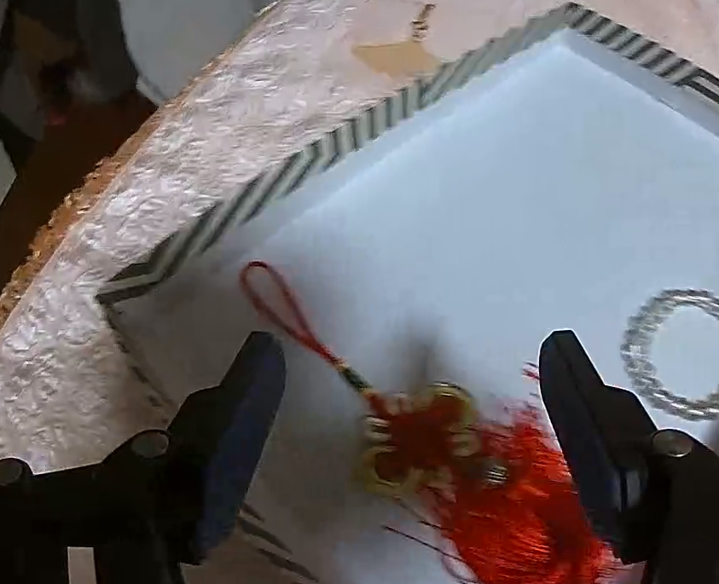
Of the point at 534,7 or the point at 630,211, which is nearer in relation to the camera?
the point at 630,211

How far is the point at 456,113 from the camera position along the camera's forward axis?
276 mm

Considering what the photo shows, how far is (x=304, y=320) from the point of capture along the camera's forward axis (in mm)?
214

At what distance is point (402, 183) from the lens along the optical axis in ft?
0.822

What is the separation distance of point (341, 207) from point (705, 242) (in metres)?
0.185

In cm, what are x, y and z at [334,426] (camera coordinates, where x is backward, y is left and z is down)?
(-19.0, 1.0, 5.0)

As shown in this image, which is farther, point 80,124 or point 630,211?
point 80,124

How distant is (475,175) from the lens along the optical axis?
25.2 centimetres

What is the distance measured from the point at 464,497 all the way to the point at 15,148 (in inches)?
40.82

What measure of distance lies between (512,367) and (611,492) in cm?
13.2

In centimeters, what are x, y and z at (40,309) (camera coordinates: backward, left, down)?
(-22.2, 15.5, 1.5)

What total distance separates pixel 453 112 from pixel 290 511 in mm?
217

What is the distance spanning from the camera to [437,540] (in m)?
0.166

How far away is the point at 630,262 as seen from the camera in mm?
221

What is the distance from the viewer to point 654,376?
0.191 meters

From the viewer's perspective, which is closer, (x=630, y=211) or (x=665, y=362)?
(x=665, y=362)

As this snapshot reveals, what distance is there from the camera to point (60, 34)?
70.2 centimetres
